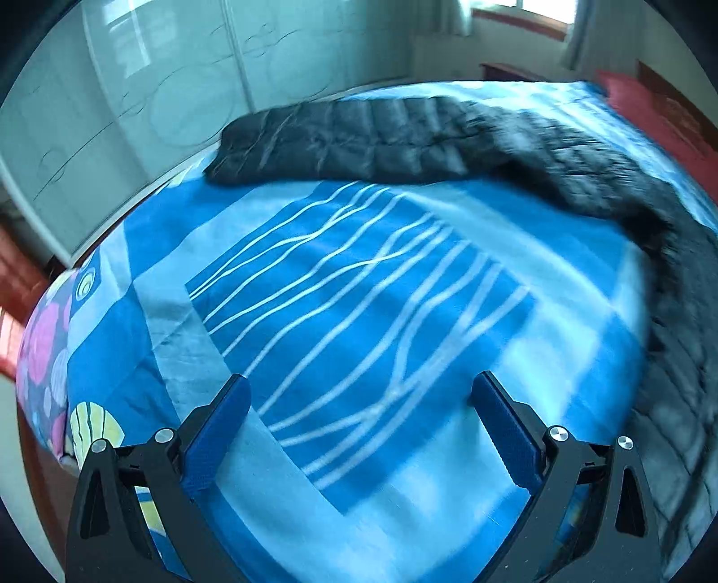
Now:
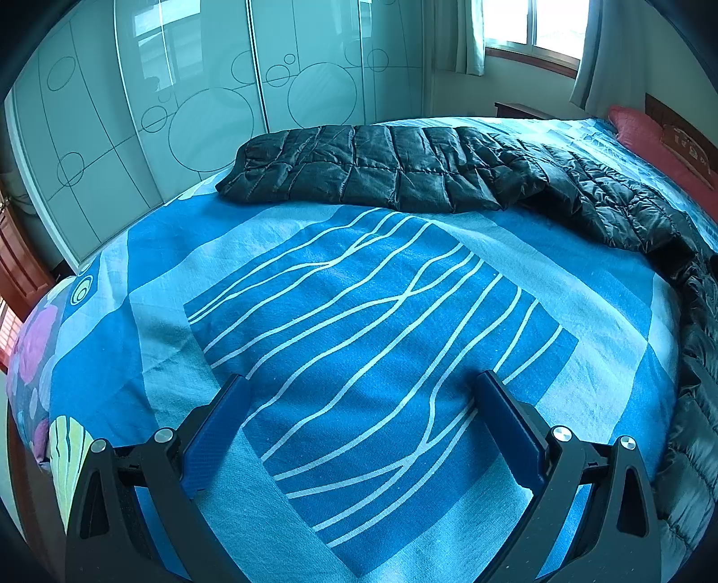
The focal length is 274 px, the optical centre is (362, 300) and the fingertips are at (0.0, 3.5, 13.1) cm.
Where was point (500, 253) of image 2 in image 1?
[467, 220]
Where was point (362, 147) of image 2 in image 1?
[338, 123]
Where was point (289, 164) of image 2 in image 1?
[270, 145]
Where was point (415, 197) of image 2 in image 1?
[388, 169]
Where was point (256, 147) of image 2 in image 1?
[238, 130]
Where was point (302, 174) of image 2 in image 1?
[283, 154]
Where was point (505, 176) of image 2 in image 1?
[476, 146]
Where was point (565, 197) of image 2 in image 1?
[533, 167]
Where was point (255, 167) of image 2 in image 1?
[238, 149]
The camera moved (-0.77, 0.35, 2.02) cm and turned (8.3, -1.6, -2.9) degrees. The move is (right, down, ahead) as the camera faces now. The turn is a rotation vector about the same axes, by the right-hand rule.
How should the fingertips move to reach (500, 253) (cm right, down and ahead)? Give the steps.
Same point in image 1: (467, 220)
Lens distortion: too large to triangulate
Depth: about 14.6 cm
Right of the camera: about 8.2 cm
Down from the camera: about -2.8 cm
From the fingertips = (right, down, depth) - fingertips = (8.2, -2.8, 14.6) - (0.0, 3.5, 13.1) = (8.2, -6.3, 1.5) cm
Between the fingers? no
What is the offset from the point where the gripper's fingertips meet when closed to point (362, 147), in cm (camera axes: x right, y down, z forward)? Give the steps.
Same point in image 1: (338, 123)
Lens distortion: too large to triangulate
Depth: about 21.0 cm
Right of the camera: about 0.0 cm
Down from the camera: about -13.2 cm
From the fingertips = (right, down, depth) - fingertips = (0.0, -13.2, 21.0) - (0.0, 3.5, 13.1) = (0.0, -16.7, 7.9) cm
Between the fingers? no
